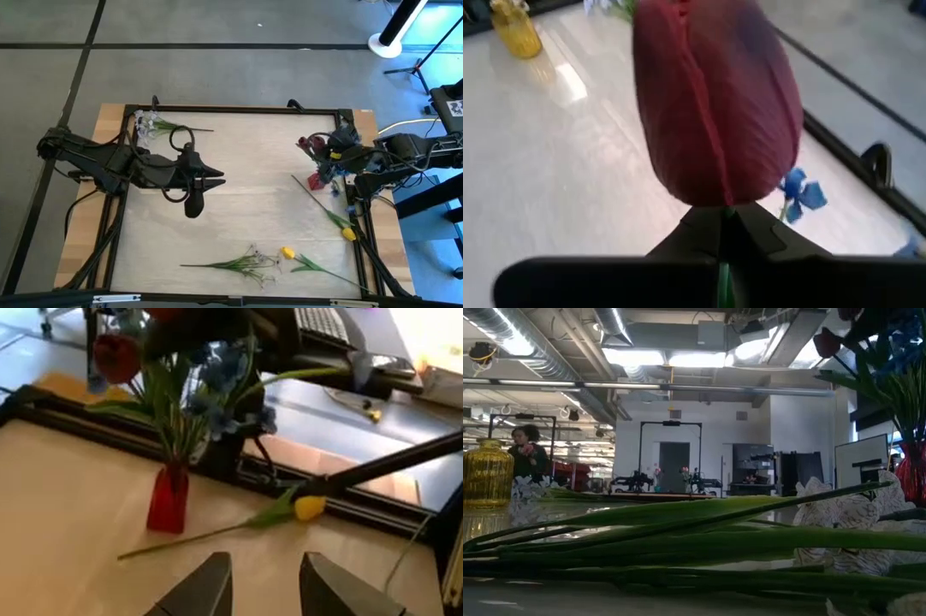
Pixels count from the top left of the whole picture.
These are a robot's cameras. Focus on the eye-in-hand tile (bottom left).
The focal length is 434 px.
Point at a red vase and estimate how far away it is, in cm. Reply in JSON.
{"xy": [169, 502], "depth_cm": 56.7}
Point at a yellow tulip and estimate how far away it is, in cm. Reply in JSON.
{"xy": [311, 506], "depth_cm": 67.0}
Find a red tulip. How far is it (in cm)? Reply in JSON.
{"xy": [118, 355], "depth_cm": 34.3}
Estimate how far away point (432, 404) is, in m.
3.08
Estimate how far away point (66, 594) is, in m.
0.51
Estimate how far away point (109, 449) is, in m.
0.72
